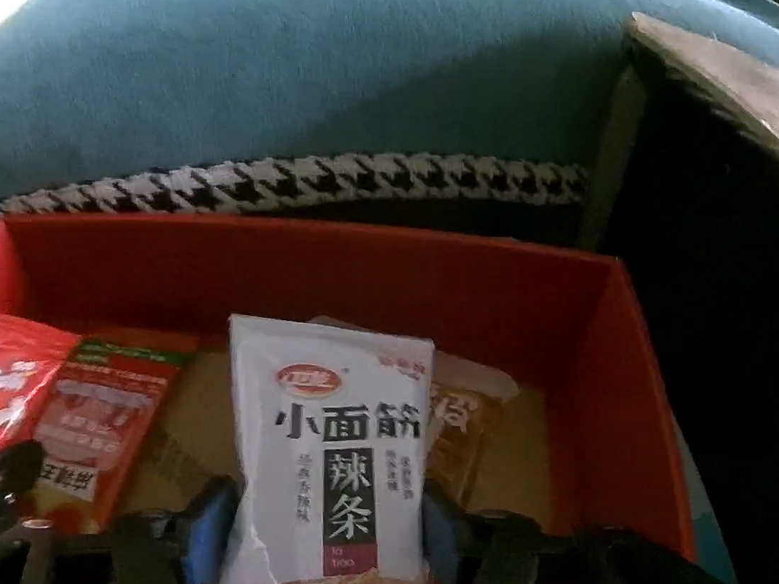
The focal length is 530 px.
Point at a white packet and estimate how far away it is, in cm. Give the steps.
Position in the image: (330, 407)
Opposite edges: (245, 478), (422, 487)
Span in the image = √((422 - 245)² + (487 - 478)²) = 177 px
Actual span ≈ 4.2 cm
Distance = focal length × actual span / span in the image = 530 × 4.2 / 177 = 12.6 cm
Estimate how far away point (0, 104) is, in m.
0.208
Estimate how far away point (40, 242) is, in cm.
21.4
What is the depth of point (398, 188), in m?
0.257
